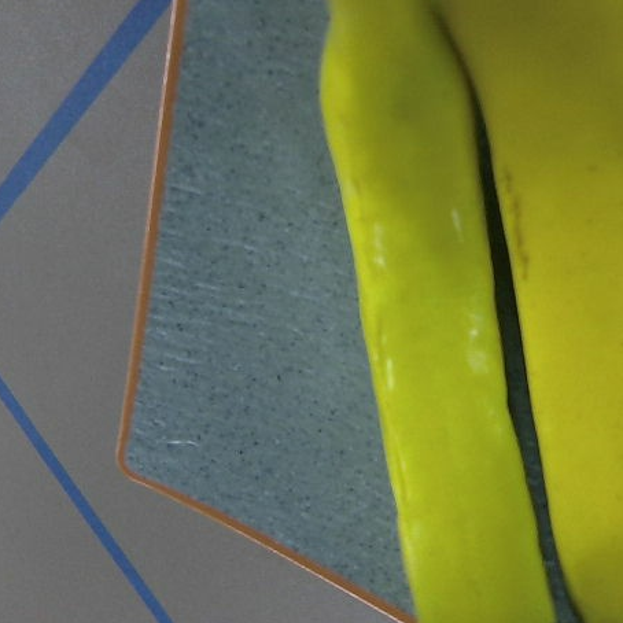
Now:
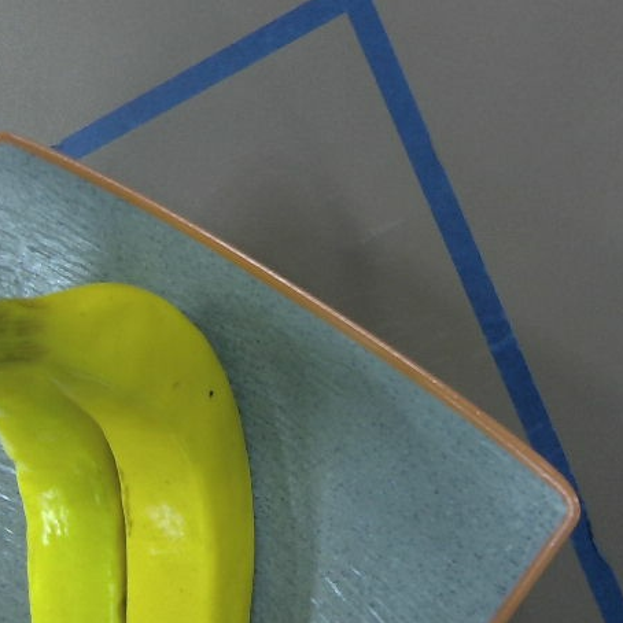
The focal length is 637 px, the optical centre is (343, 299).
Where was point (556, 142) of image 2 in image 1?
out of view
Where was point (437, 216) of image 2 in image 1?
out of view
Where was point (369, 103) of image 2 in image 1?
out of view
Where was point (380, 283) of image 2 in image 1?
out of view
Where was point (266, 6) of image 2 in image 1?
out of view
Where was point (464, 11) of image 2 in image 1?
out of view
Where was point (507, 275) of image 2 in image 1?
out of view
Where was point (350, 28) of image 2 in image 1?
out of view
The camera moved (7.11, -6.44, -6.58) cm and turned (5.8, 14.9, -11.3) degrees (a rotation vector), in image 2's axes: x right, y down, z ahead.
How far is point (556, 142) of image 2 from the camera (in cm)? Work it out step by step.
Match in image 1: out of view, so can't triangulate
Depth ≈ 22.3 cm
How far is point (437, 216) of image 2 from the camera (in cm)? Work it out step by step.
Match in image 1: out of view, so can't triangulate
Depth ≈ 23.5 cm
